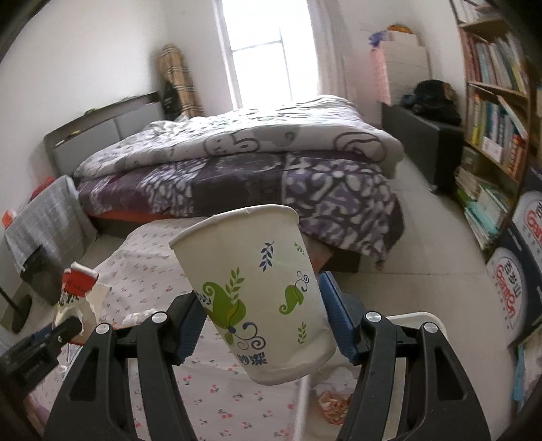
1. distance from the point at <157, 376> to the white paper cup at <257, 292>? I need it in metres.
Measured in 3D, the distance from the point at <157, 376> to the white paper cup at <257, 292> is 0.050 m.
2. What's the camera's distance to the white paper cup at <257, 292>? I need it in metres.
The estimated depth of the white paper cup at <257, 292> from the camera is 0.079 m.
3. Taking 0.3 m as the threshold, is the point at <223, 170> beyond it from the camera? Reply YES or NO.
YES
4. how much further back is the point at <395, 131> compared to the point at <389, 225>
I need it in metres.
Subtracting the depth of the point at <389, 225> from that of the point at <395, 131> gives 0.988 m.
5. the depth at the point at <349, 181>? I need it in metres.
The point at <349, 181> appears at a camera distance of 0.430 m.
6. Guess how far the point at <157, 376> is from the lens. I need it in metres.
The camera sees the point at <157, 376> at a depth of 0.045 m.
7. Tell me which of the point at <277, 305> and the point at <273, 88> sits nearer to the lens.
When the point at <277, 305> and the point at <273, 88> are compared by distance to the camera, the closer is the point at <277, 305>.
